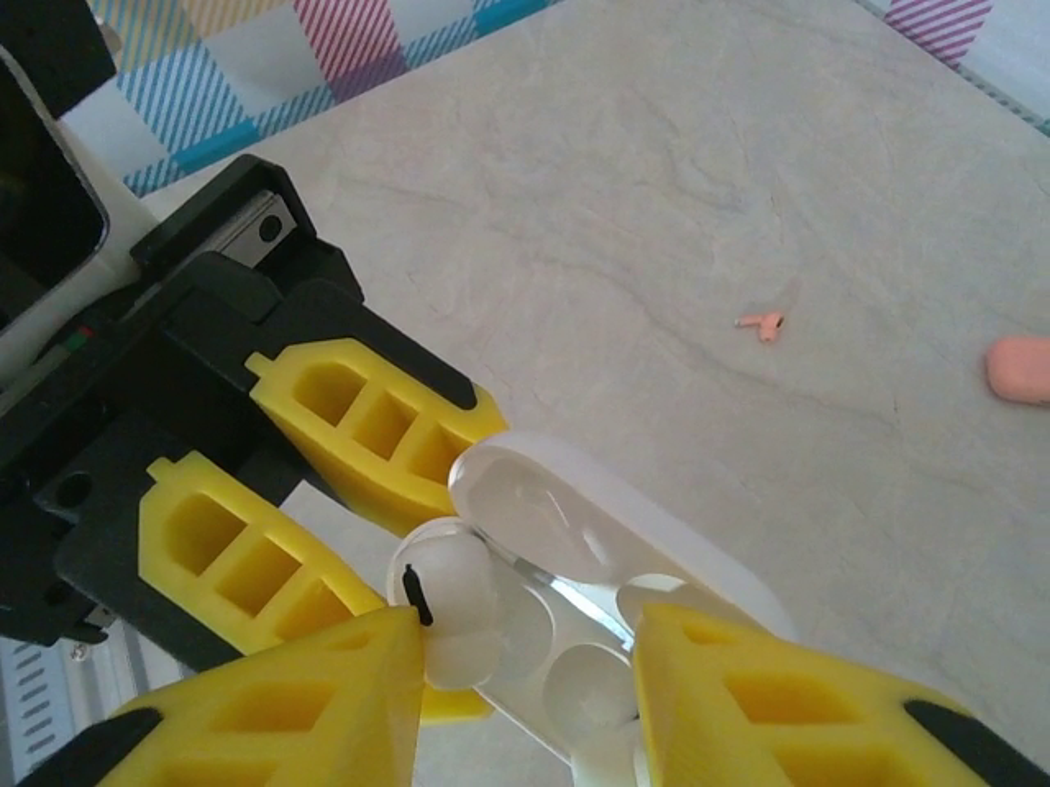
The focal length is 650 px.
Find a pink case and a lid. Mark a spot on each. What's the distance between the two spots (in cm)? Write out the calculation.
Pink case: pixel (1018, 369), depth ≈ 40.4 cm
Lid: pixel (591, 517), depth ≈ 9.2 cm
Gap in the image plane ≈ 30.8 cm
Depth gap = 40.4 − 9.2 = 31.2 cm
Total distance = √(gap in the image plane² + depth gap²) = √(30.8² + 31.2²) = 43.8 cm
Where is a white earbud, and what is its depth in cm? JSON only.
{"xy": [451, 595], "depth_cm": 9.2}
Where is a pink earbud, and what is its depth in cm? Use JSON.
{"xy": [758, 322], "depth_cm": 45.7}
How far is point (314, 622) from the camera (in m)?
0.100
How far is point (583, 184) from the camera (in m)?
0.540
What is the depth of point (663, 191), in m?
0.527
